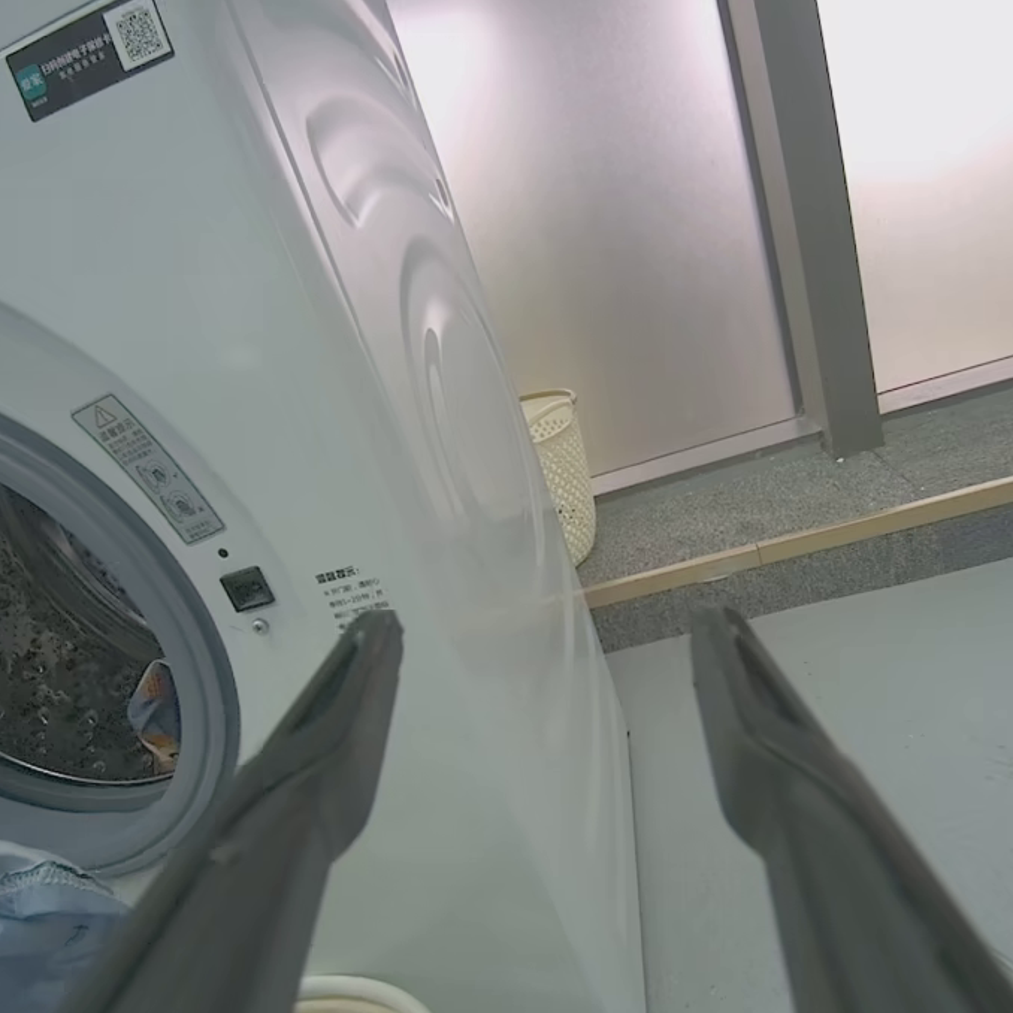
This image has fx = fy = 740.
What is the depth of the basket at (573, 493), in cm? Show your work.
Physical size ~ 24.8 cm
Endpoints: (545, 392), (590, 550)
Size in the image = sqrt((590 - 545)**2 + (550 - 392)**2) = 164 px
Depth = focal length * physical size / size in the image = 740 * 24.8 / 164 = 111.9 cm
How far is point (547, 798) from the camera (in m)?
0.47
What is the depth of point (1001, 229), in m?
1.13
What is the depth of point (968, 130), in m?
1.07
